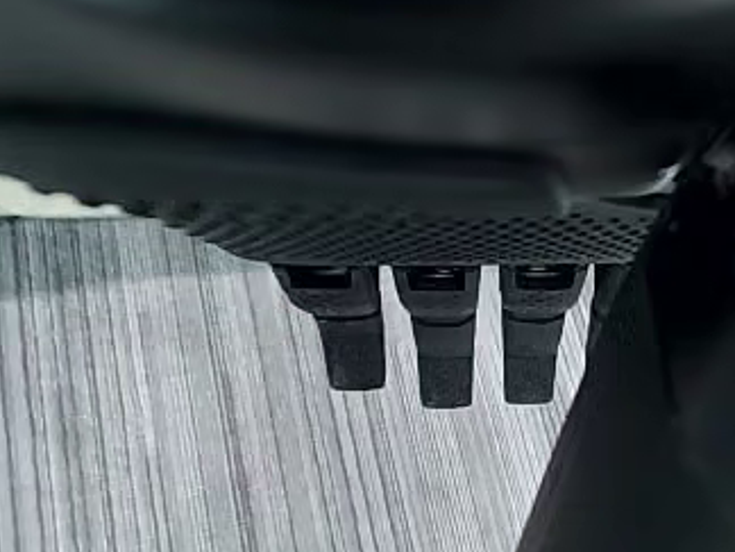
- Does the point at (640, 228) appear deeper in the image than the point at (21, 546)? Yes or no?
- No.
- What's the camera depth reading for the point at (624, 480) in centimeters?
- 6.5 centimetres.
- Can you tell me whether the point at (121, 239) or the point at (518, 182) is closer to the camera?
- The point at (518, 182).
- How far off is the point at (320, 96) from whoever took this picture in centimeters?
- 5.7 centimetres.
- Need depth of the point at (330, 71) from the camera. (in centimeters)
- 5.6 centimetres.
